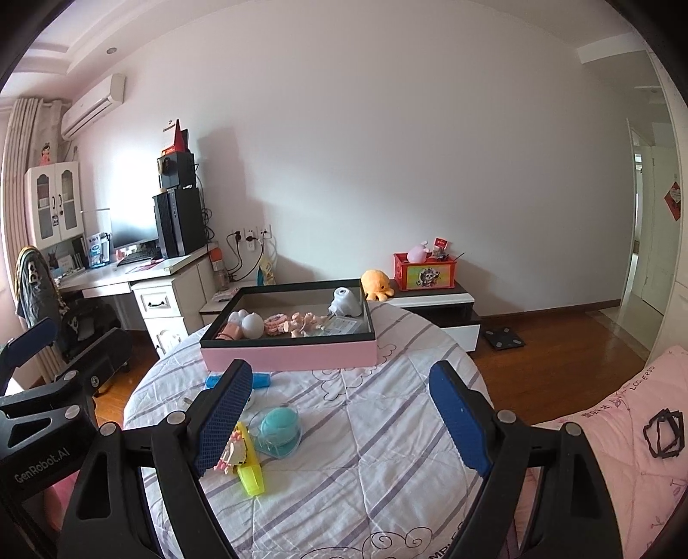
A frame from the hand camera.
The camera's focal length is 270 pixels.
Query: Distance between the surface at (382, 178) and the surface at (336, 134) please
(Unit: cm) Roughly is fine.
Result: 38
Query: Say whether the surface at (336, 134) sits closer to the lens than the surface at (424, 350) does. True or false?
Result: false
Query: From where this photo was taken, how far away is the surface at (421, 467), in cm? Roughly is fine.
Result: 22
Query: What is the true 3D distance from the surface at (421, 467) to the surface at (413, 74), in cm? Roughly is fine.
Result: 182
